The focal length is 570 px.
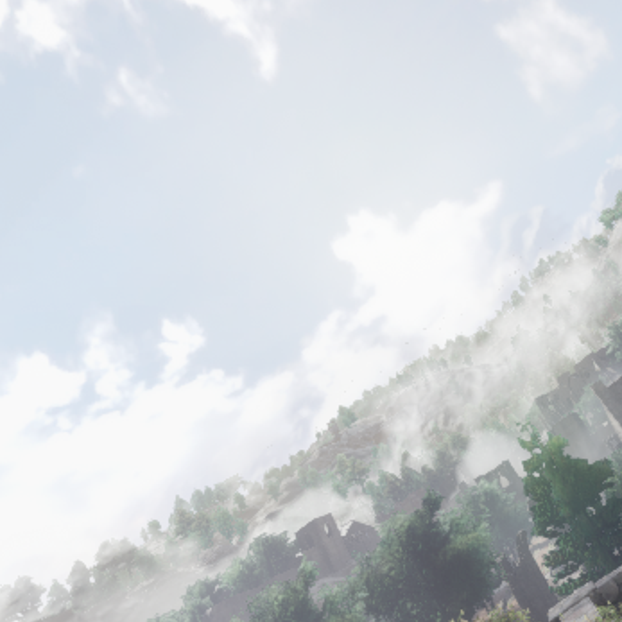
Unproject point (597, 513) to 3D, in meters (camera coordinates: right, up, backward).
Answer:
(14.37, -9.80, -28.37)

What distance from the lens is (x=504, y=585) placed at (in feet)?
248

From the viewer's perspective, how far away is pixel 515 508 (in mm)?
68459

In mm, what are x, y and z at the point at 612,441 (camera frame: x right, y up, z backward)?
(42279, -17784, -77986)

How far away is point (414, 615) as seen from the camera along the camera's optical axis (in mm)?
43061

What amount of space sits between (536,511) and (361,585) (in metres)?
19.4

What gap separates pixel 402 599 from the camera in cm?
4358

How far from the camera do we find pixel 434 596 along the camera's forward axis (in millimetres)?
41480

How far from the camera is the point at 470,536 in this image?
43758mm

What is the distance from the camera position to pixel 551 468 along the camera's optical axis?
27.8m

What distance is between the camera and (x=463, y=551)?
43.6 m

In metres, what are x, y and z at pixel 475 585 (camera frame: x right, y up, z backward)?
(12.12, -18.94, -42.67)

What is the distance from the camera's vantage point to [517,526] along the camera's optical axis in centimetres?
6843

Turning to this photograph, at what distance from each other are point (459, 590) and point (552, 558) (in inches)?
628
